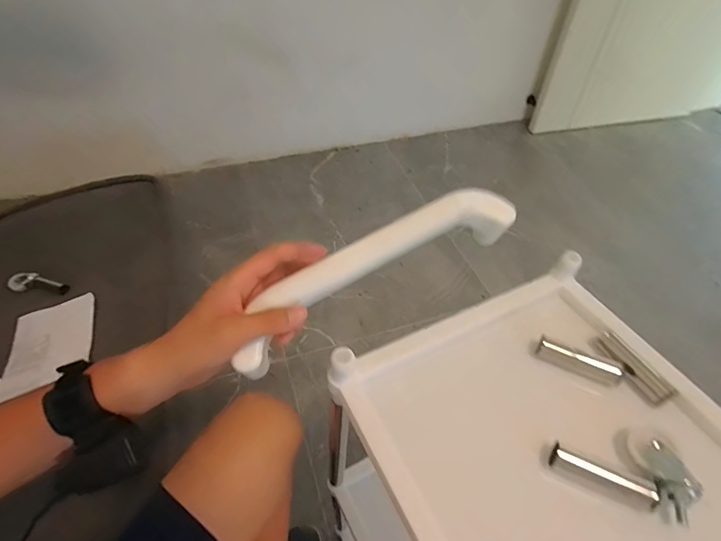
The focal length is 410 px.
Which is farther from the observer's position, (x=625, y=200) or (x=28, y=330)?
(x=625, y=200)

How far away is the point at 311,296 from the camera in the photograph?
369 mm

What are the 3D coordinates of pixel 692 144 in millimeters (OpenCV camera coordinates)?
(1351, -512, 1672)

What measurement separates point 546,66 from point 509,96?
0.177 meters

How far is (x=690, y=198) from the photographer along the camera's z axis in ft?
4.640

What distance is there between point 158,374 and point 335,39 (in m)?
1.367

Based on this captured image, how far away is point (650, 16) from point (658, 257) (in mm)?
911

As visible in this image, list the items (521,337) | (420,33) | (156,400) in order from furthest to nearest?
(420,33) > (521,337) > (156,400)

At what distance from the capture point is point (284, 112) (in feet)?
5.022

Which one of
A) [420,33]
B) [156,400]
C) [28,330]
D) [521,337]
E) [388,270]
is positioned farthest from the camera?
[420,33]

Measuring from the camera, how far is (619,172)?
1528mm

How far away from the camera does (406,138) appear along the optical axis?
1.827 meters

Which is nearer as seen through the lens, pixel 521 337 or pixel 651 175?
pixel 521 337

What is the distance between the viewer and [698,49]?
1616mm

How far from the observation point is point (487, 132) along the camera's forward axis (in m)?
1.728

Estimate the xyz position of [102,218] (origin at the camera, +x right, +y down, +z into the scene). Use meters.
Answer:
(-0.579, -0.116, 0.921)

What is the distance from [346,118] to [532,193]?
78.1 cm

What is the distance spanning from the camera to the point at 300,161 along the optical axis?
168.2 centimetres

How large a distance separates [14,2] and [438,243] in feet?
3.876

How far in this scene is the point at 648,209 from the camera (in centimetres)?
142.7

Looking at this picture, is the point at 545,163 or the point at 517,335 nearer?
the point at 517,335

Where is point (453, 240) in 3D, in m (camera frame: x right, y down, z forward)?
(0.302, -0.099, 1.336)

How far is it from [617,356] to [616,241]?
1.210 metres
